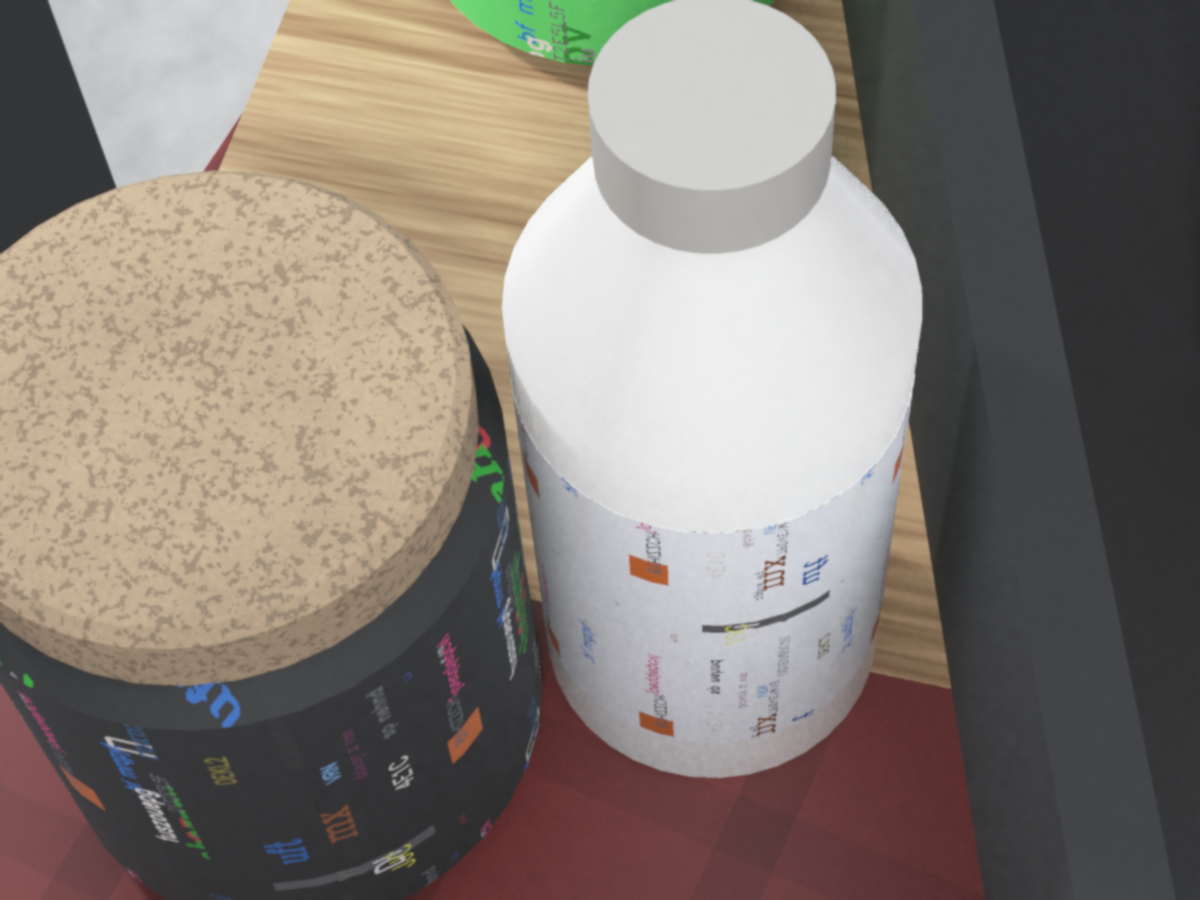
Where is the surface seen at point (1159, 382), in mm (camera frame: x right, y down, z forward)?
(102, -12, 424)

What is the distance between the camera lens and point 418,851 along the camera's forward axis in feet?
1.197

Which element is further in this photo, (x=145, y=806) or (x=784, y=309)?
(x=145, y=806)

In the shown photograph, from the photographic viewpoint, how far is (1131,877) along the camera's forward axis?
0.302m

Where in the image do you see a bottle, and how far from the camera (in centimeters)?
(712, 396), 29.8 centimeters

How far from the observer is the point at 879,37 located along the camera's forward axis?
16.68 inches

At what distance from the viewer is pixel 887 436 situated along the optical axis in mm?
319

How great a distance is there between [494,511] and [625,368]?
0.112 ft

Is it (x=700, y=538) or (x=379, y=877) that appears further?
(x=379, y=877)

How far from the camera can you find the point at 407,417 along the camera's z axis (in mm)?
306

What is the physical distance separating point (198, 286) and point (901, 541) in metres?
0.149

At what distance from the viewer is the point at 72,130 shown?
3.343ft

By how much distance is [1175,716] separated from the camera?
391 mm

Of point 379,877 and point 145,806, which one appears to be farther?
point 379,877

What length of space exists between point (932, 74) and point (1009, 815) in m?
0.118

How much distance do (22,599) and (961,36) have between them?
176 millimetres

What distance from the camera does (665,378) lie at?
29.7cm

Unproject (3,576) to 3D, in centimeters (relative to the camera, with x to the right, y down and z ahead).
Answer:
(-7.6, 1.6, 29.7)
